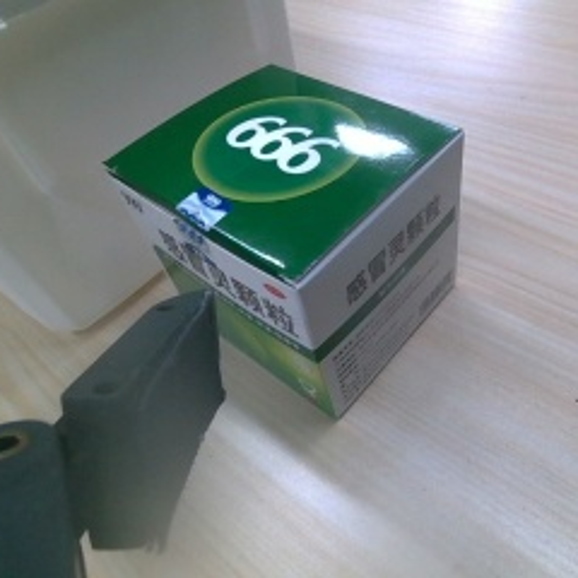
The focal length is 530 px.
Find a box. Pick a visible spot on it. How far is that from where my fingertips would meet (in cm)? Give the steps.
Where the fingertips would meet: pixel (399, 319), depth ≈ 11.2 cm
Box: pixel (311, 205), depth ≈ 14.1 cm
Forward = object depth - fingertip depth = 14.1 - 11.2 = 2.9 cm
Right of the fingertips ≈ -2.1 cm
Down from the fingertips ≈ -2.9 cm
Straight-line distance = sqrt(forward^2 + right^2 + down^2) = sqrt(2.9^2 + (-2.1)^2 + (-2.9)^2) = 4.6 cm
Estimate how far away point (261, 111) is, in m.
0.173
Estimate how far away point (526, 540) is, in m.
0.152
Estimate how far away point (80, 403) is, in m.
0.065
